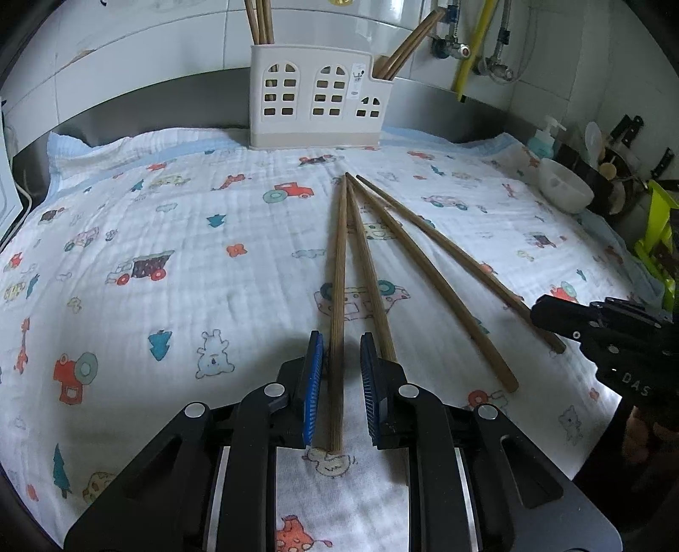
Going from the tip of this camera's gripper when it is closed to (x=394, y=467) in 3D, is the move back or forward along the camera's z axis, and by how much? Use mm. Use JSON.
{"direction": "back", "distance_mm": 43}

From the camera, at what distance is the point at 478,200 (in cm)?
27.5

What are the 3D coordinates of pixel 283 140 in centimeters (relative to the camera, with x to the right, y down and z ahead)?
(-7.6, -17.2, 30.1)

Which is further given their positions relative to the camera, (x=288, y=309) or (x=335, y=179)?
(x=335, y=179)

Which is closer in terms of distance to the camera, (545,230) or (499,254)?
(499,254)

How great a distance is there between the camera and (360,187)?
0.236 metres

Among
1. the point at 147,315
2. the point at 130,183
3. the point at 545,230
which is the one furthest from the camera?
the point at 545,230

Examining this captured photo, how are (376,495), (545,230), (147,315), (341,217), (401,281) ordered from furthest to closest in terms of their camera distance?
1. (545,230)
2. (341,217)
3. (401,281)
4. (147,315)
5. (376,495)

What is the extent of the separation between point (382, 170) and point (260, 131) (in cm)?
16.1

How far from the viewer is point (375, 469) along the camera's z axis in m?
0.086

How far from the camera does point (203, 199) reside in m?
0.205

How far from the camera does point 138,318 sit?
0.118 meters

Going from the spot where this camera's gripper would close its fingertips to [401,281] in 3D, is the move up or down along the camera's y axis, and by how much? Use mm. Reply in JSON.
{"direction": "up", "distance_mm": 30}

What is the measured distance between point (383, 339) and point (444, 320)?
4.2 cm

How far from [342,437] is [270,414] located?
0.044 metres

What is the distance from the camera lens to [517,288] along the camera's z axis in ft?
0.574

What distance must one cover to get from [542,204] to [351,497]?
17.67 inches

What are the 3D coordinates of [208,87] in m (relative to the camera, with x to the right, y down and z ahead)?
(-0.198, -0.276, 0.276)

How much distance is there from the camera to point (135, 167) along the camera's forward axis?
255mm

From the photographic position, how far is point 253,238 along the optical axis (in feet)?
0.577

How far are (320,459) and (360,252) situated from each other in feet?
0.423

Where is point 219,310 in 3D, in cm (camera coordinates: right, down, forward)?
(-6.8, 2.0, 13.2)

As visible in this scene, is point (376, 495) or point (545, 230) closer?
point (376, 495)

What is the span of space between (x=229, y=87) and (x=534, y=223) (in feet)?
1.529

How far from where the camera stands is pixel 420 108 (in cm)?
41.1

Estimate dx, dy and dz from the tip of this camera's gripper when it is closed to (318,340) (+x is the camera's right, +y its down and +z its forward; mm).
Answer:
(-10, -6, -18)

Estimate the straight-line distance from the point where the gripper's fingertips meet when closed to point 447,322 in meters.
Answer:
0.065
